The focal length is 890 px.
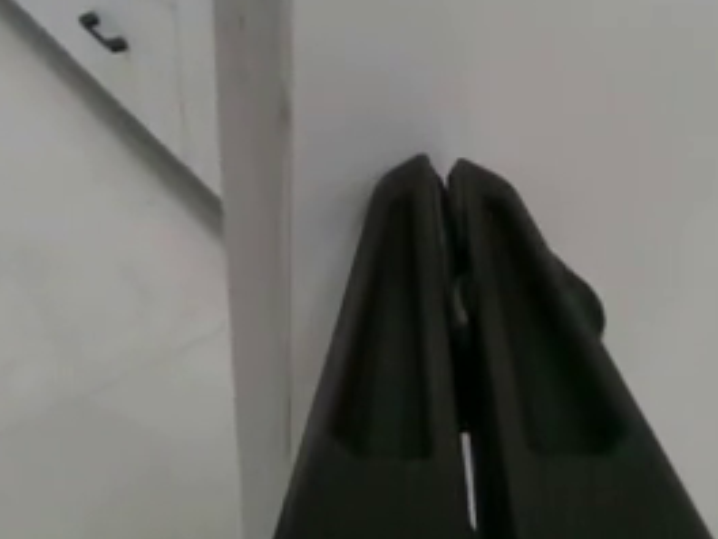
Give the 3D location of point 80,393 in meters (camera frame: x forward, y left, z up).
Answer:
(0.902, 0.278, -0.123)

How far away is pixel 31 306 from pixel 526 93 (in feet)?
3.060

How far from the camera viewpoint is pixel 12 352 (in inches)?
36.79

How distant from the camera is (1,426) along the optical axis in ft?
2.879

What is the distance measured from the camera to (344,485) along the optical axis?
0.246ft

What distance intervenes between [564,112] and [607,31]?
0.046ft

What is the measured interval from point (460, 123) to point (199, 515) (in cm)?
75.6

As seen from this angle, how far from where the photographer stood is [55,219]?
107.2cm

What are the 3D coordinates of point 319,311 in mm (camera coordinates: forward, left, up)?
(126, 5, -6)

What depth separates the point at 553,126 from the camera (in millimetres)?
134

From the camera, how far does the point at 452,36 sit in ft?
0.375

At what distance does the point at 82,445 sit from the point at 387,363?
840 millimetres

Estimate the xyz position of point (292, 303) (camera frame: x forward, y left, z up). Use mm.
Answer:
(124, 9, -5)

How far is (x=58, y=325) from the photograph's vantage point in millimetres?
959

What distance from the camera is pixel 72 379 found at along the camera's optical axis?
914 mm

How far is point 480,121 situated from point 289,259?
0.033 metres

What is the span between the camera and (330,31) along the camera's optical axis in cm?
10.5
